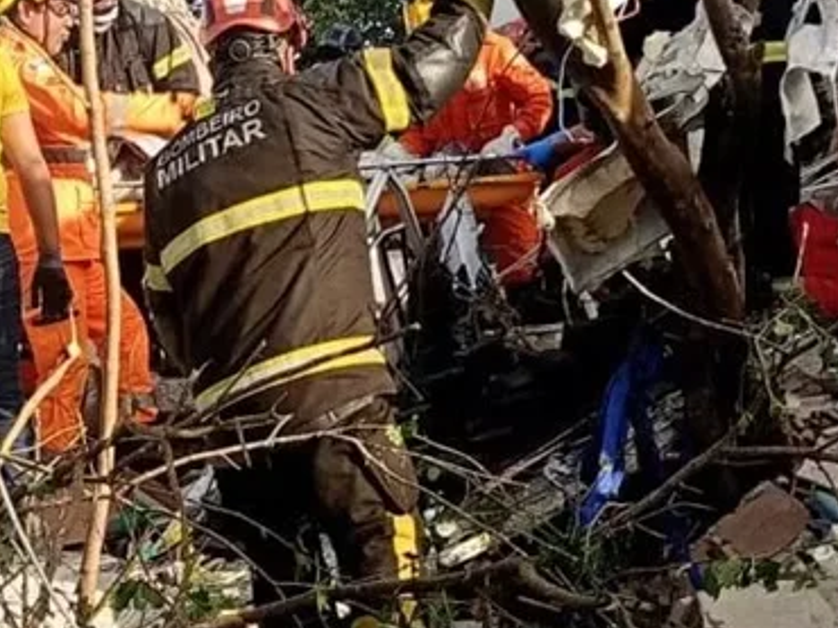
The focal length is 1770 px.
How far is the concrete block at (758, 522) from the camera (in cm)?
326.6
